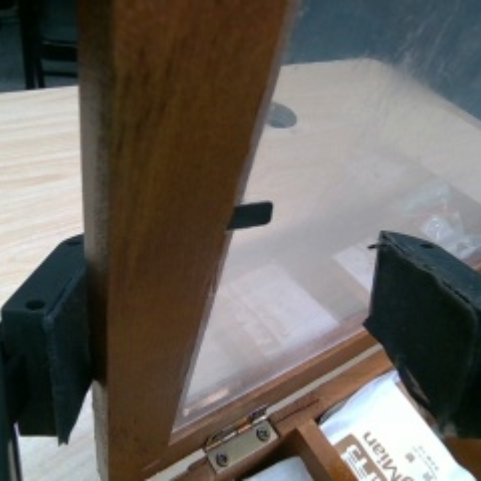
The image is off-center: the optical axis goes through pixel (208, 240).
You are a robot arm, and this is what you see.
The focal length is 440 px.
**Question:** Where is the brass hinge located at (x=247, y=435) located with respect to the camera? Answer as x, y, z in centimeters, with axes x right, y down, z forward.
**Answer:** [1.2, 6.3, 13.9]

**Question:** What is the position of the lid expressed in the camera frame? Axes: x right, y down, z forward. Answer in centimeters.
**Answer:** [4.8, -2.6, 8.6]

